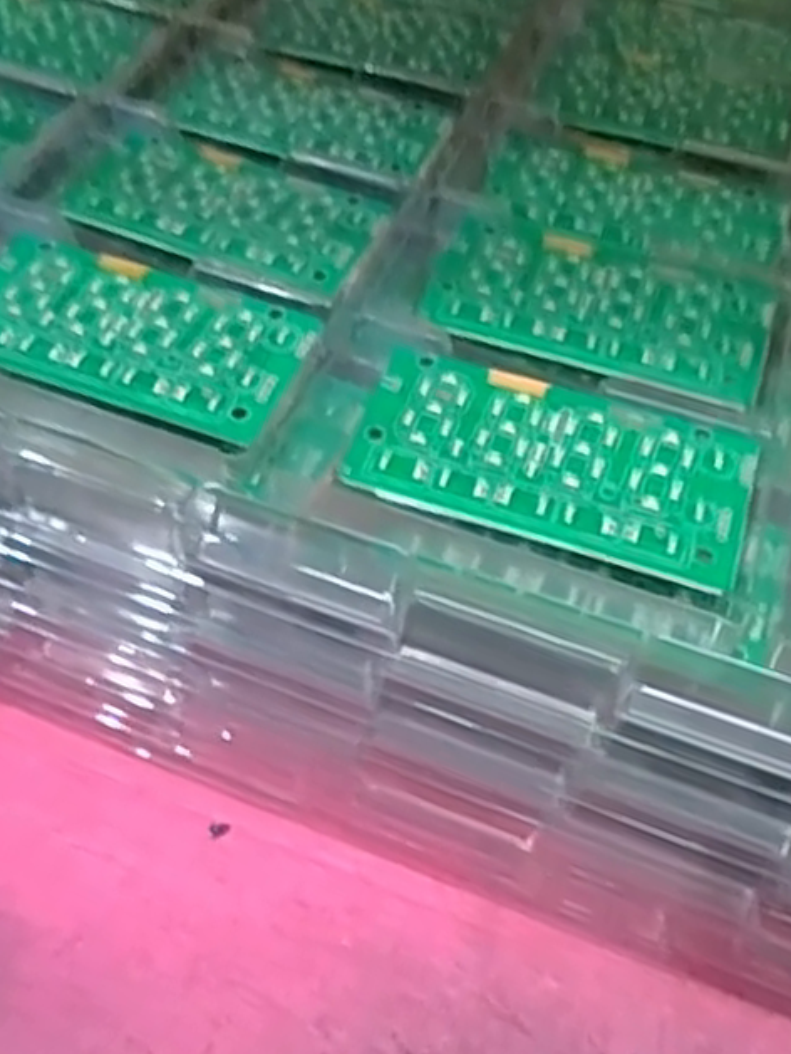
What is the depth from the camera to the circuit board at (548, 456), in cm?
28.4
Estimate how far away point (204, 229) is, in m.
0.349
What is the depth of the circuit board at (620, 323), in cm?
33.2
